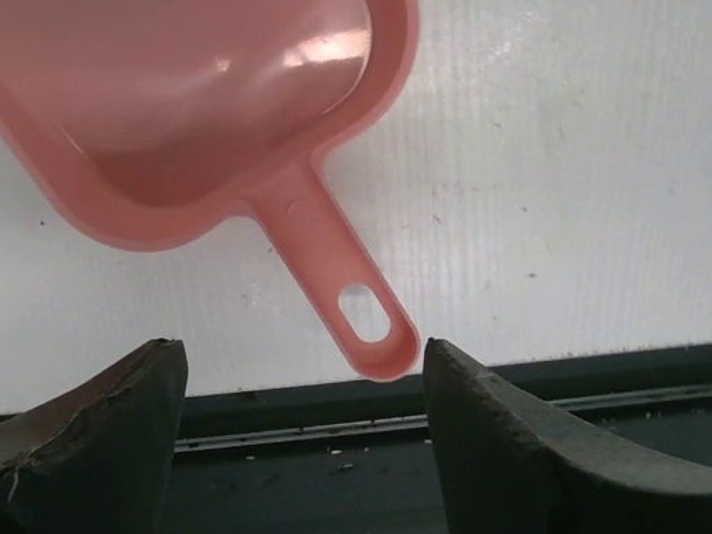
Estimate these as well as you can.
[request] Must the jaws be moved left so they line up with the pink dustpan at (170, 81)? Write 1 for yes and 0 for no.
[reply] 1
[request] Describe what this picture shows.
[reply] A pink scoop-like item that looks like a dustpan lies on a speckled white surface, with its handle pointing toward the gap between two dark gripper fingers.
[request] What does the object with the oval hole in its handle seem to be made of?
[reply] It seems to be made of smooth, slightly shiny plastic.
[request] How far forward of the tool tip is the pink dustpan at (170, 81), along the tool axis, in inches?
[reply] 4.3 inches
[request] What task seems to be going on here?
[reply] Reaching to grip a handle
